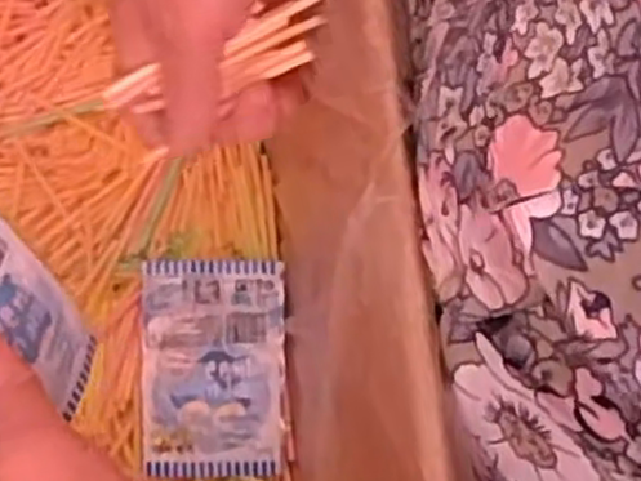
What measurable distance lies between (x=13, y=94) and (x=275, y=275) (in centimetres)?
17.0

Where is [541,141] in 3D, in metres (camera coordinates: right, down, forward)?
(0.057, -0.026, 0.258)

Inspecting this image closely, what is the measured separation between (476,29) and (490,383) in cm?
11.6

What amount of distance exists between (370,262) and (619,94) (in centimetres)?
11.7

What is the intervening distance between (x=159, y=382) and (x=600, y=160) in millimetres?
303

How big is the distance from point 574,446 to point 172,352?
245 mm

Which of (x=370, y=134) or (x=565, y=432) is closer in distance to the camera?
(x=565, y=432)

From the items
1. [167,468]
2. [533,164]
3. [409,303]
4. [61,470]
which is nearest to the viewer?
[533,164]

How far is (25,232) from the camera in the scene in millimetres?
517

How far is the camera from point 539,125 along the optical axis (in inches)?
10.31

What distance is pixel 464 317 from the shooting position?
12.45 inches

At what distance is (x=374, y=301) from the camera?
0.337m

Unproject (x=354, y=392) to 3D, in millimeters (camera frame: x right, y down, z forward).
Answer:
(12, 55, 359)

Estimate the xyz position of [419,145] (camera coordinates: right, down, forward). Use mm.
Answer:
(34, -33, 342)

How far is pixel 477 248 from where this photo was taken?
12.00 inches

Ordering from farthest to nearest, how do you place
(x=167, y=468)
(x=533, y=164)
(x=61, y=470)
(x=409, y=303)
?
(x=167, y=468), (x=409, y=303), (x=61, y=470), (x=533, y=164)

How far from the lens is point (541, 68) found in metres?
0.275

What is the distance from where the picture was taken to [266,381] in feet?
1.613

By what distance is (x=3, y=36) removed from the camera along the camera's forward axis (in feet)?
1.731

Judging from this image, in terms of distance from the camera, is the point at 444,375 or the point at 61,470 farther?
the point at 444,375

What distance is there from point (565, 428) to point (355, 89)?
0.477 feet

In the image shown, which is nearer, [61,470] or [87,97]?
[61,470]

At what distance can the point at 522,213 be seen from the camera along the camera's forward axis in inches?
9.98
